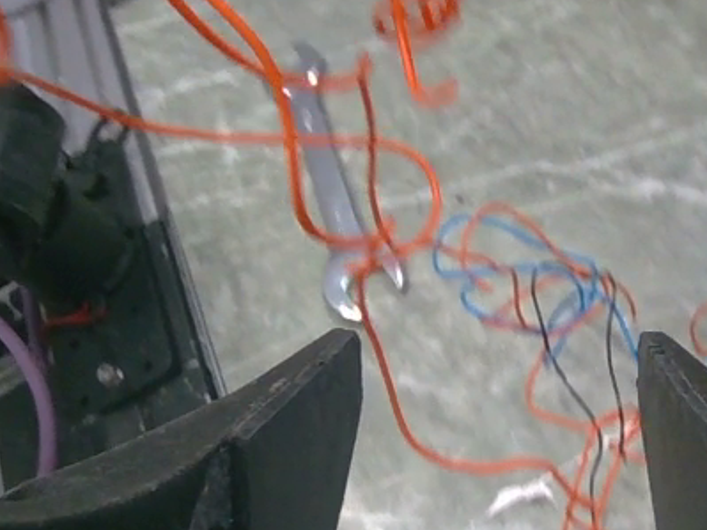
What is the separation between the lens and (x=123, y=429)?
46.4cm

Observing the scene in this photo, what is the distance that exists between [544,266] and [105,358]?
260 millimetres

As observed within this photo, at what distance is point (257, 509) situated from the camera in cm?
9.6

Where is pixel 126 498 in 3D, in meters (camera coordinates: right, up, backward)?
(-0.020, -0.021, -0.076)

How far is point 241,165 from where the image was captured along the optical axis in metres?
0.53

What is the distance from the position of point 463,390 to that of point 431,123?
18.0 cm

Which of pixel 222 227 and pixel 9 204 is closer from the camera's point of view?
pixel 9 204

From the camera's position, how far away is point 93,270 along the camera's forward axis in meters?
0.49

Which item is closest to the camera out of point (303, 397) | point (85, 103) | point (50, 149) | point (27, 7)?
point (303, 397)

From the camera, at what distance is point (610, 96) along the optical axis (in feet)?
1.46

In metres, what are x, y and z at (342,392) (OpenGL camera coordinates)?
(-0.001, -0.022, -0.137)

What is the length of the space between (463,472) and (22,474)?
25.2 cm

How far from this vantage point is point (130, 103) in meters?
0.60

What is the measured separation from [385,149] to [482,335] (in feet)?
0.48

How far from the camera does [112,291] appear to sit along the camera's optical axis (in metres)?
0.51

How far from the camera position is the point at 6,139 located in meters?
0.42

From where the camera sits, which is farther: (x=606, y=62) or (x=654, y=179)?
(x=606, y=62)

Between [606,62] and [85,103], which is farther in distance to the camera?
[85,103]

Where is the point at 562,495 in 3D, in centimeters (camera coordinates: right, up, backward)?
(9.9, -11.0, -35.4)

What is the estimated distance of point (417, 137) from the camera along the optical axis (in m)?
0.49

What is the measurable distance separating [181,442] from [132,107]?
1.763 ft

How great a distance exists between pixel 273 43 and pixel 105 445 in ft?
0.97

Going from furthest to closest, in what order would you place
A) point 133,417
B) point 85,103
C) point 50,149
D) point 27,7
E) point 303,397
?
point 27,7 > point 85,103 > point 133,417 > point 50,149 > point 303,397
